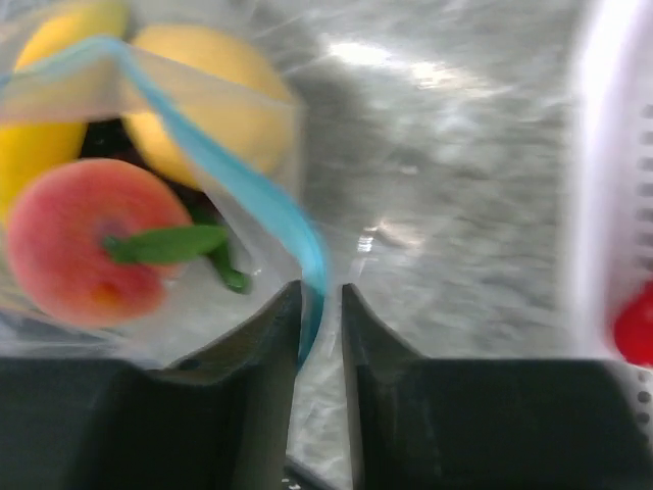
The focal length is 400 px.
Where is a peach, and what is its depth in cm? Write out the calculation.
Position in the image: (83, 201)
Endpoints: (65, 321), (120, 162)
Size in pixels = √((120 − 65)² + (321 − 162)²) = 168 px
True size ≈ 7.1 cm
Distance = focal length × true size ÷ size in pixels = 400 × 7.1 ÷ 168 = 16.9 cm
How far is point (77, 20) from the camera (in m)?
0.190
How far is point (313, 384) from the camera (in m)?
0.305
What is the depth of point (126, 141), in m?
0.205
